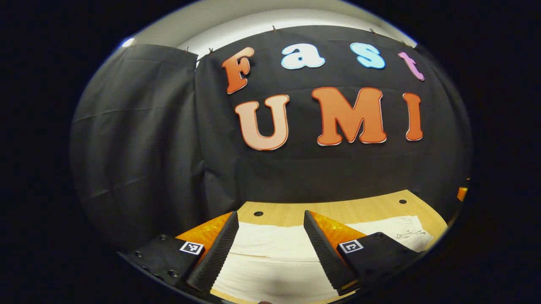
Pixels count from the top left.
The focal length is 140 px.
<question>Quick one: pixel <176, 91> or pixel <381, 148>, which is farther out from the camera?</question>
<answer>Pixel <176, 91>.</answer>
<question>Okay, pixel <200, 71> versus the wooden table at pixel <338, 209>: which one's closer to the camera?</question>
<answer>The wooden table at pixel <338, 209> is closest.</answer>
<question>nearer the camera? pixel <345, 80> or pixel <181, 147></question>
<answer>The nearer one is pixel <345, 80>.</answer>
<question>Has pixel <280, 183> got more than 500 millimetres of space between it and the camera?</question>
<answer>yep</answer>
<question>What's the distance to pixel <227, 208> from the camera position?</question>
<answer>833 millimetres.</answer>
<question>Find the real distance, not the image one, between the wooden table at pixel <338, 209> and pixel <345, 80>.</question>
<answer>The distance is about 809 millimetres.</answer>
